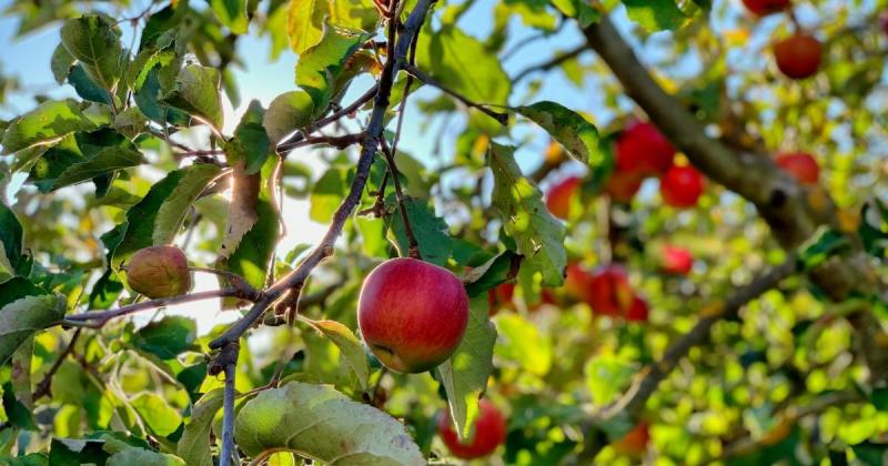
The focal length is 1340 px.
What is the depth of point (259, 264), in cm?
90.0
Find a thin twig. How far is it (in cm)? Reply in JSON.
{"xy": [148, 305], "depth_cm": 75.6}
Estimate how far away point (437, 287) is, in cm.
89.6
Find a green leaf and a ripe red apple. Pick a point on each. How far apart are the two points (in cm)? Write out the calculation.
Green leaf: at (252, 225), depth ≈ 87.5 cm
Ripe red apple: at (412, 314), depth ≈ 88.2 cm
Offset in the image plane ≈ 11.9 cm
Depth offset = 88.2 − 87.5 = 0.7 cm
Total distance = √(offset in the image plane² + depth offset²) = √(11.9² + 0.7²) = 11.9 cm
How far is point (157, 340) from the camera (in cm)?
113.4
